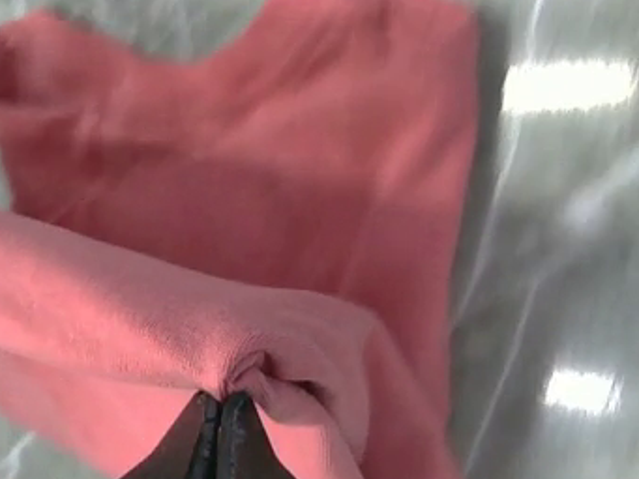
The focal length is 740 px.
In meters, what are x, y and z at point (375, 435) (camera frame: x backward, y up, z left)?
(-0.251, -0.067, -0.019)

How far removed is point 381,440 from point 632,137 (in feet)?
0.401

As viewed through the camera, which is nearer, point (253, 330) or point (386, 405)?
point (253, 330)

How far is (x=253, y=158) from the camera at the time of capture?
11.35 inches

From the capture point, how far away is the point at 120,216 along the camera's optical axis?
12.75 inches

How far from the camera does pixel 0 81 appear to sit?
1.178ft

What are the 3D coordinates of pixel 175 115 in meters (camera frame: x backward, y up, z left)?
(-0.309, 0.051, 0.060)

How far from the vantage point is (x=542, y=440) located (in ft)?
0.814

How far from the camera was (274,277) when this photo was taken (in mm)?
286

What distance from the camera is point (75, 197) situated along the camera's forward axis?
1.109ft

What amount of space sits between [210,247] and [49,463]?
8.65 inches

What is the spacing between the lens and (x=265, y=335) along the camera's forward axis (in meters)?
0.149

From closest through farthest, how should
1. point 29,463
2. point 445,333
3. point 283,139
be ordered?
point 445,333 < point 283,139 < point 29,463

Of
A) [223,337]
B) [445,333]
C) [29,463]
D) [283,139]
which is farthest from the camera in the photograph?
[29,463]

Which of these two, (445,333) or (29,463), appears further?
(29,463)

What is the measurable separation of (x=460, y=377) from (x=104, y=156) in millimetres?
183

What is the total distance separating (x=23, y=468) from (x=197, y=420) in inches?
15.29

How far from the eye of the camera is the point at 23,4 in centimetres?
36.6

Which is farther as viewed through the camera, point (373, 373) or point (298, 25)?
point (298, 25)

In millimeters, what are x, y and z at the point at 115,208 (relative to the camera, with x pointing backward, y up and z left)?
(-326, 14, 92)

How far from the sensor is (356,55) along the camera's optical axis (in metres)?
0.262

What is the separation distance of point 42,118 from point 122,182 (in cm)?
5.5
